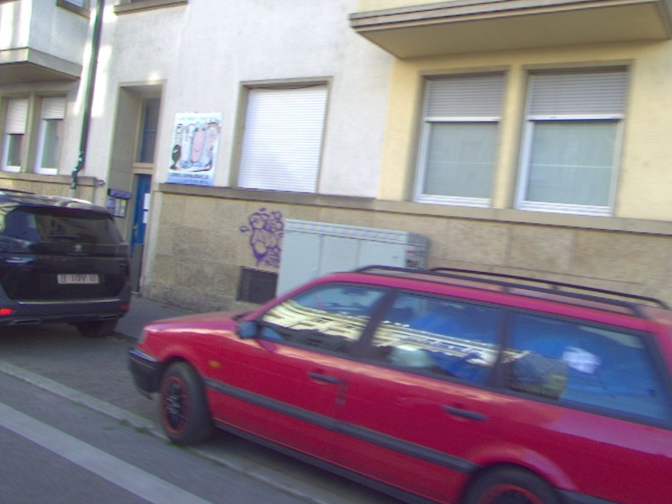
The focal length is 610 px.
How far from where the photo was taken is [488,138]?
300 inches

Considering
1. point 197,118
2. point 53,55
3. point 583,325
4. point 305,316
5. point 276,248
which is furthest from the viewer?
point 53,55

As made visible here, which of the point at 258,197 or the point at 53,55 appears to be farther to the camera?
the point at 53,55

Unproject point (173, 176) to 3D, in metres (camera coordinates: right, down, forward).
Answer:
(-2.76, -1.26, 11.04)

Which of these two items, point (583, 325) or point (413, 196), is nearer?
point (583, 325)

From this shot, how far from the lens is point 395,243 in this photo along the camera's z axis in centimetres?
739

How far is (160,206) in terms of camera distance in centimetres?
1128

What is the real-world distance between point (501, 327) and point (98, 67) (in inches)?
455

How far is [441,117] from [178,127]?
5155 millimetres

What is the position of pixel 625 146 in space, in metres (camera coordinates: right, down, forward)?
(3.15, -1.11, 6.29)

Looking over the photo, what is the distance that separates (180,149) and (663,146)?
25.6 feet

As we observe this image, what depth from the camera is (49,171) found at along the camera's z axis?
14.0 meters

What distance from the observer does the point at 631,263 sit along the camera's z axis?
6.16 meters

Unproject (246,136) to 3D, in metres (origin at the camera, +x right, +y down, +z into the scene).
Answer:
(-1.42, -1.81, 10.27)

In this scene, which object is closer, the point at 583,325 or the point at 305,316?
the point at 583,325

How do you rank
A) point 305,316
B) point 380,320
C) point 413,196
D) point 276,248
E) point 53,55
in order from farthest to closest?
point 53,55 → point 276,248 → point 413,196 → point 305,316 → point 380,320

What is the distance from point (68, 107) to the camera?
521 inches

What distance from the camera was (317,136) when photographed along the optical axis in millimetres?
9310

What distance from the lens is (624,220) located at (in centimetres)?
621

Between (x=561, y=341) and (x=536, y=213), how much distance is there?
4036 mm

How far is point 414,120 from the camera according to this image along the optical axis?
8053 mm

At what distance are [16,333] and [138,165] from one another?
502 centimetres

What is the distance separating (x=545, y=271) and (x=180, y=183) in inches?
262
